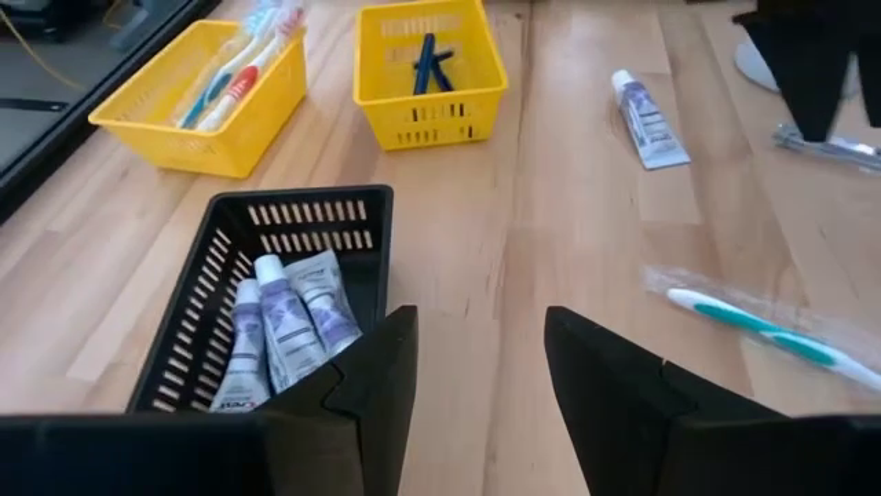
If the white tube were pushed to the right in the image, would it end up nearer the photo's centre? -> No
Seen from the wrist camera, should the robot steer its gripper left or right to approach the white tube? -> Right
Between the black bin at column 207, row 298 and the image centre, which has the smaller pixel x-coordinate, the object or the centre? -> The object
